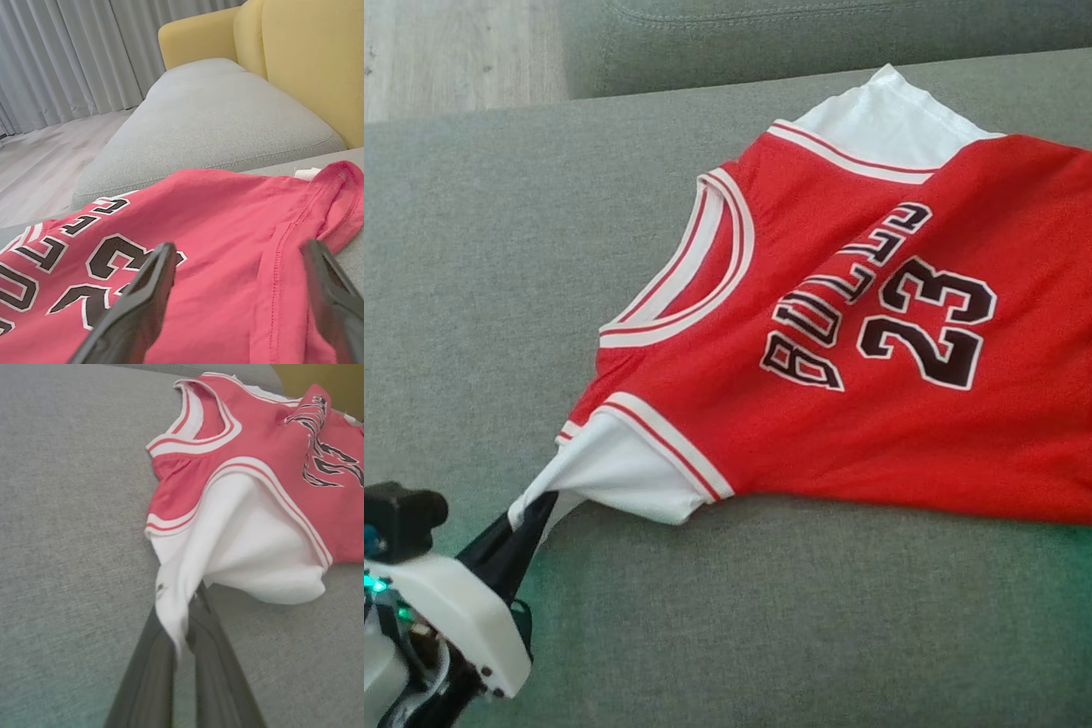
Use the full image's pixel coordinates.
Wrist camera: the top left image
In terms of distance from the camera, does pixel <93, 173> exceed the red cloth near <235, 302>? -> yes
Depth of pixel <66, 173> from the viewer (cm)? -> about 202.2cm
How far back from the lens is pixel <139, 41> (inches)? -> about 137.2in
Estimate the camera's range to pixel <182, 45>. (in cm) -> about 266.8cm
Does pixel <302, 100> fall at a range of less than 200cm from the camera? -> yes
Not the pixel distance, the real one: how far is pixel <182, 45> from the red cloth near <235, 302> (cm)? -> about 273.0cm
